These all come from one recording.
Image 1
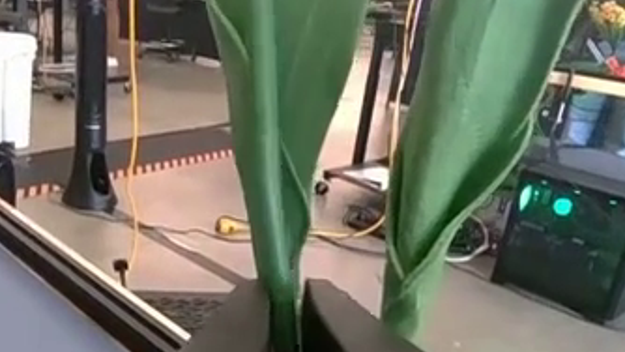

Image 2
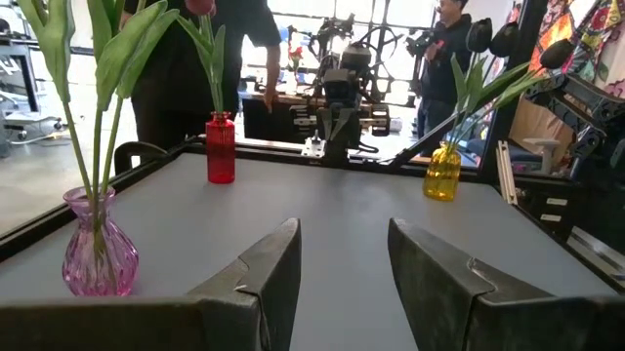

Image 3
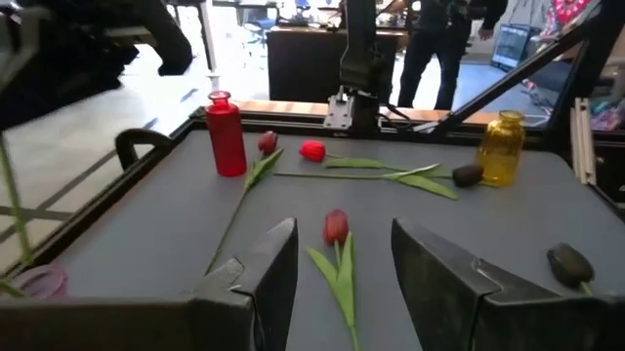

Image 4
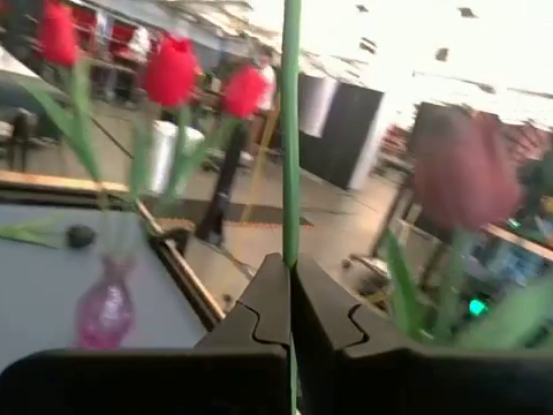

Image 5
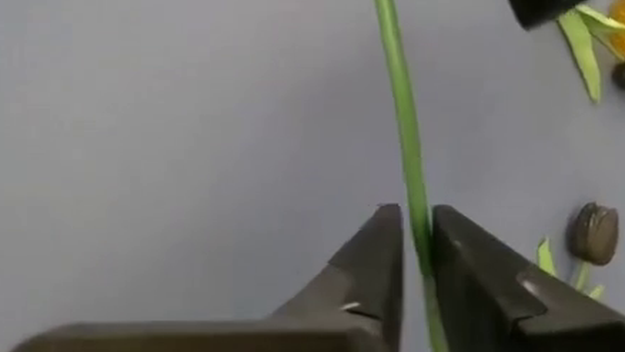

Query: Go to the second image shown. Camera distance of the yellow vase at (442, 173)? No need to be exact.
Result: 62cm.
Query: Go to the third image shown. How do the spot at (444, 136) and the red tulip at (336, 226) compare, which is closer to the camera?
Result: The red tulip at (336, 226) is nearer.
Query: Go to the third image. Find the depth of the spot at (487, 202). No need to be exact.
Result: Looks like 47cm.
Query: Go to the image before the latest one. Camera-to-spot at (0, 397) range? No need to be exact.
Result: 3cm.
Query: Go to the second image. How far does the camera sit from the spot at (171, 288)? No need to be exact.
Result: Roughly 33cm.
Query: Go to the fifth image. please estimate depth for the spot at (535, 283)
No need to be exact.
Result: The spot at (535, 283) sits about 6cm away.
